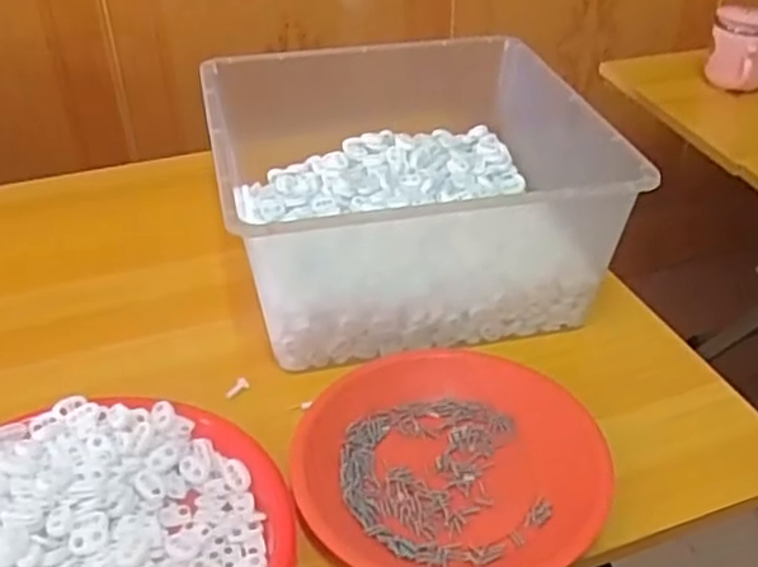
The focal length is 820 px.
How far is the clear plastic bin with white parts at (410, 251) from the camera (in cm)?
67.6
